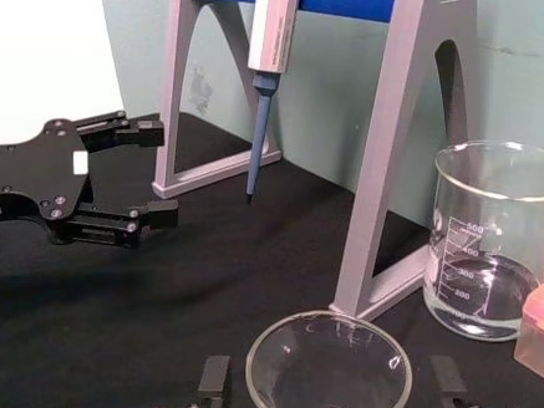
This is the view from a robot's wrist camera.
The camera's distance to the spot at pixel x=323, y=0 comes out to 34.1 cm.
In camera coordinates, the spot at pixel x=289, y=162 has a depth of 62.4 cm.
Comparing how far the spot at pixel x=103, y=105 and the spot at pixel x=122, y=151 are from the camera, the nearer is the spot at pixel x=122, y=151.
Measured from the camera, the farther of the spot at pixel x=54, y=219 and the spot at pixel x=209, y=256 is the spot at pixel x=209, y=256.
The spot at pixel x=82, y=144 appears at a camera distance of 32.8 cm.
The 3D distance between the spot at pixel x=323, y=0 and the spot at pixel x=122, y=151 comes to 41.3 cm.
